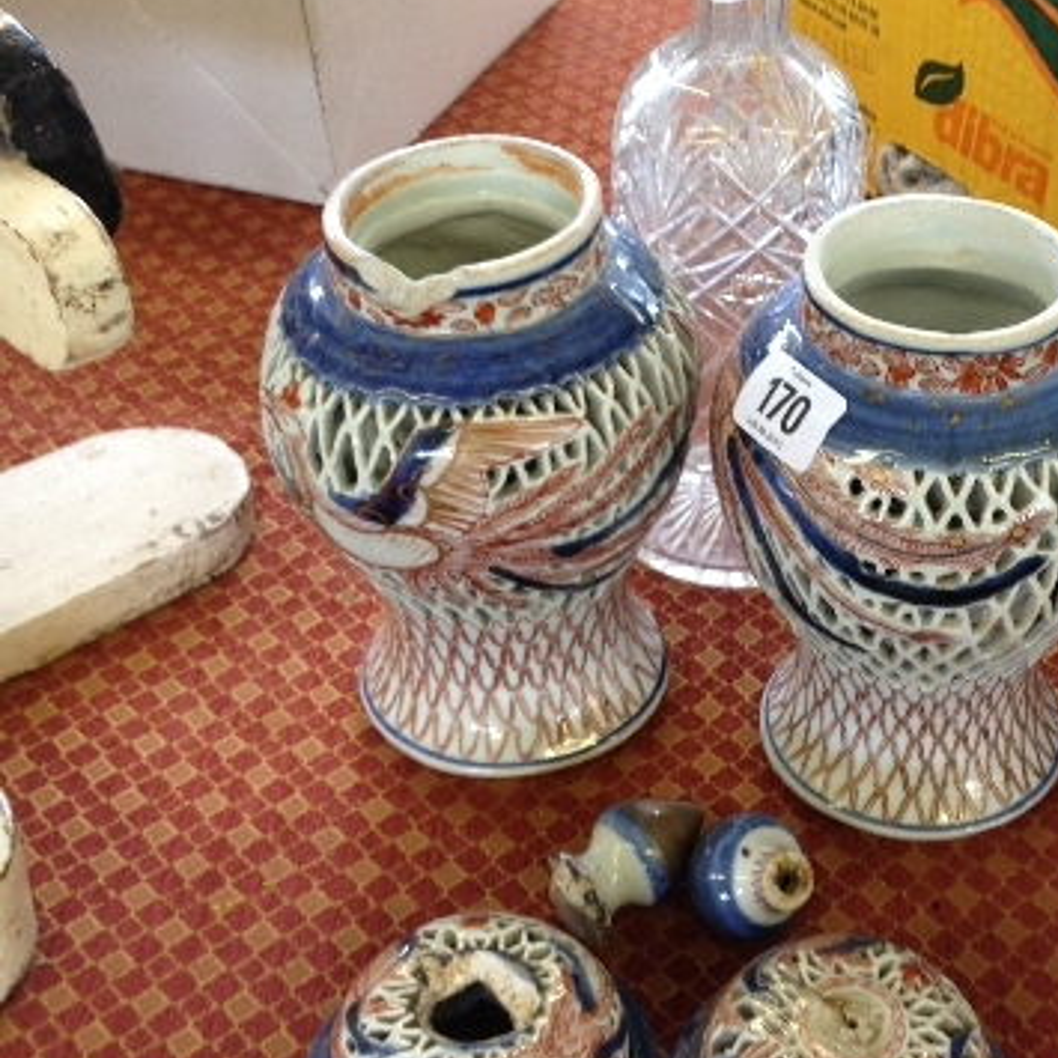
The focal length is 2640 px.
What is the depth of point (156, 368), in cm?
113.5
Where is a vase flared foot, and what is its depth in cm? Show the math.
Pixel: (517, 689)
Edges: (365, 704), (666, 675)
Size in pixels = sqrt((666 - 365)^2 + (704 - 675)^2) = 302 px
Real size ≈ 10.6 cm
Distance from the camera = focal length * real size / size in pixels = 2640 * 10.6 / 302 = 92.7 cm
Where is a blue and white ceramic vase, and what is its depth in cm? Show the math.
Pixel: (934, 505)
Edges: (910, 832), (958, 201)
Size in pixels = sqrt((958 - 910)^2 + (832 - 201)^2) = 633 px
Real size ≈ 20.0 cm
Distance from the camera = focal length * real size / size in pixels = 2640 * 20.0 / 633 = 83.4 cm
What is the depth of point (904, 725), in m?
0.894
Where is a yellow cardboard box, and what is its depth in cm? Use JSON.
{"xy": [1023, 46], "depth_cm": 110.9}
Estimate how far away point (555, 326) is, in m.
0.845
